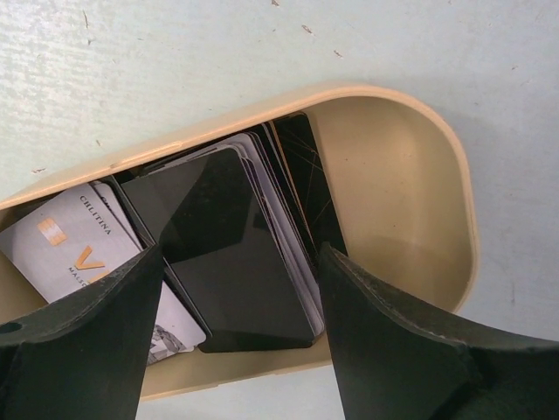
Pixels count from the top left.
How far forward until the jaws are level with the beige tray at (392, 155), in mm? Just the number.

33

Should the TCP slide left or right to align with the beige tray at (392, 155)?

right

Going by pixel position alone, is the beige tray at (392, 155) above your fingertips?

yes

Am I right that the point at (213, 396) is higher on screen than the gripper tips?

no

